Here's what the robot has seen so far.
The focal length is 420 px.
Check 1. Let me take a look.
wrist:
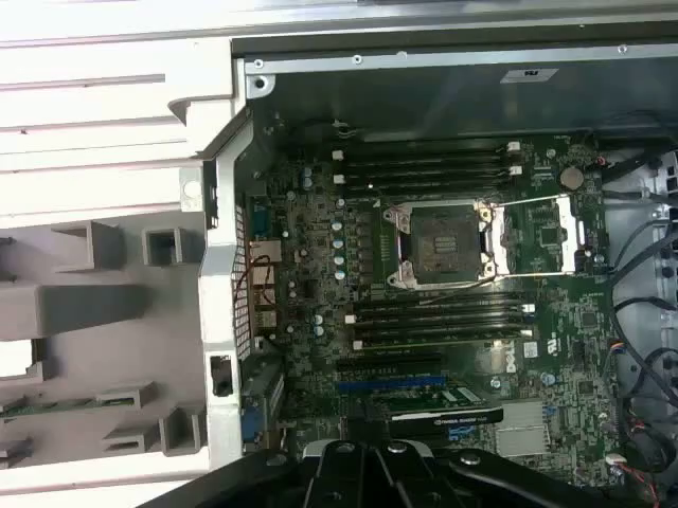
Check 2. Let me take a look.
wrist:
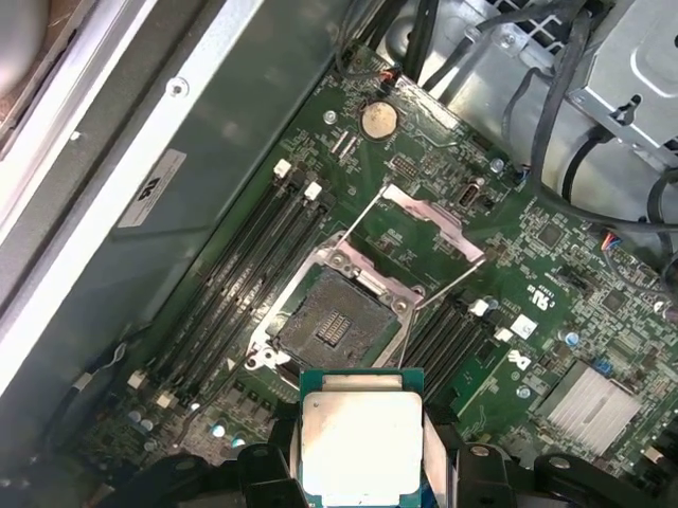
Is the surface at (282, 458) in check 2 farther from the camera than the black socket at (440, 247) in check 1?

No.

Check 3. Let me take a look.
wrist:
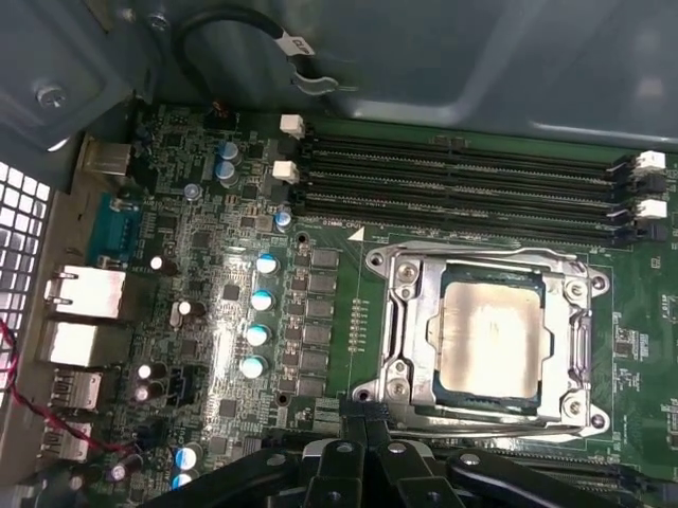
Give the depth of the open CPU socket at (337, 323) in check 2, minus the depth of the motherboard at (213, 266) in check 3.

0.075 m.

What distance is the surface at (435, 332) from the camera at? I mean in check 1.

About 0.357 m.

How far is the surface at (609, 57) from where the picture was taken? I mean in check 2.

About 0.161 m.

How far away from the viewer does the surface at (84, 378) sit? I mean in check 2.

About 0.215 m.

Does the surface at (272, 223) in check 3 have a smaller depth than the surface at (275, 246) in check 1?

Yes.

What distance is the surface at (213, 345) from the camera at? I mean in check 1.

About 0.205 m.

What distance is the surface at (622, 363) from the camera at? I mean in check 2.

About 0.262 m.

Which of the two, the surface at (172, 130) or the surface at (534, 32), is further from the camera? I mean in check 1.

The surface at (172, 130).

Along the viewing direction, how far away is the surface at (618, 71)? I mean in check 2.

About 0.162 m.

